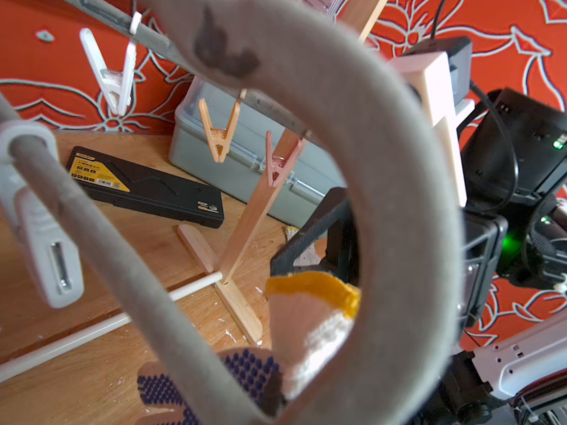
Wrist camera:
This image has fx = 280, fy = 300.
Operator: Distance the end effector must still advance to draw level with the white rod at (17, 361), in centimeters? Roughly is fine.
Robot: Still 12 centimeters.
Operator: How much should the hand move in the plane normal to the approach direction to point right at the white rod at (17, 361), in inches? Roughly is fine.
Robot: The gripper should go 10 inches left and 5 inches down.
